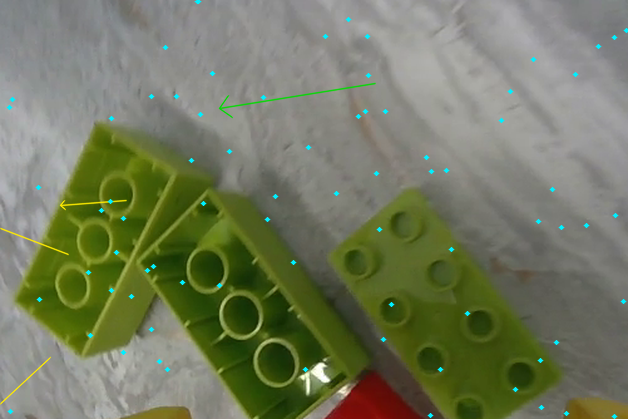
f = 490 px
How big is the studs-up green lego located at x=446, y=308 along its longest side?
Roughly 6.2 cm.
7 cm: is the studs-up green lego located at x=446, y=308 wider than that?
No.
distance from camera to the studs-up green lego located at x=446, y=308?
Roughly 12.9 cm.
